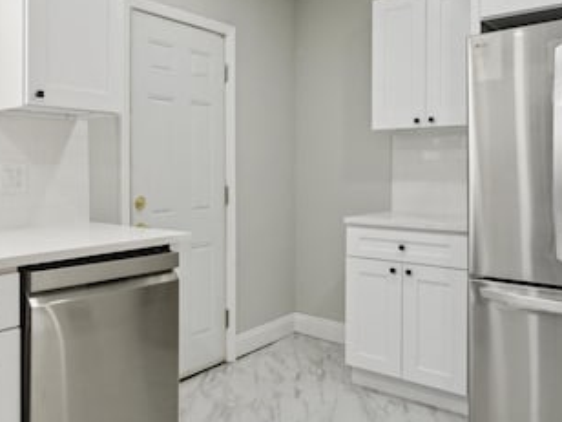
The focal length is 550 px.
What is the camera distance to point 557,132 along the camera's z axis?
254 cm

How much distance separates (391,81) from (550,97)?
1174 millimetres

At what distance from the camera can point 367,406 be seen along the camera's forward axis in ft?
10.5

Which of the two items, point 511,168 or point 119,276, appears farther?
point 511,168

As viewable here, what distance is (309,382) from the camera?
11.4 ft

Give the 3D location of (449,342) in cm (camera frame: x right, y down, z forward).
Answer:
(84, 67, 311)

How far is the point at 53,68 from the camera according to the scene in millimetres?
2120

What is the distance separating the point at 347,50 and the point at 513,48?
1666 mm

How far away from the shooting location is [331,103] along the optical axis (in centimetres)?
425

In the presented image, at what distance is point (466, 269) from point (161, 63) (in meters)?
2.00

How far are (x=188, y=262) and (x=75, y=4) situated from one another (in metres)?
1.73

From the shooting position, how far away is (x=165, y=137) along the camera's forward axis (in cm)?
321

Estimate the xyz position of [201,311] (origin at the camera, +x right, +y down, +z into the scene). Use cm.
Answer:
(-52, 63, 350)

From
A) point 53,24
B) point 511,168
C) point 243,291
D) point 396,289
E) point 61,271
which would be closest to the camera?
point 61,271

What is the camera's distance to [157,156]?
10.4 feet

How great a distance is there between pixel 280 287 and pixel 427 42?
79.1 inches

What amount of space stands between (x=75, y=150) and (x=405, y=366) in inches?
83.5

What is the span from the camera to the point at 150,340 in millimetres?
2077

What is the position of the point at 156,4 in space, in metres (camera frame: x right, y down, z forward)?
(-0.73, -1.19, 3.06)

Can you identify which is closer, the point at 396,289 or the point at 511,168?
the point at 511,168

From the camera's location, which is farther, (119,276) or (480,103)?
(480,103)

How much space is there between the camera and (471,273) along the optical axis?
2803 millimetres

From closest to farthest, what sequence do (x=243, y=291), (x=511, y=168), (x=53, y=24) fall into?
(x=53, y=24), (x=511, y=168), (x=243, y=291)
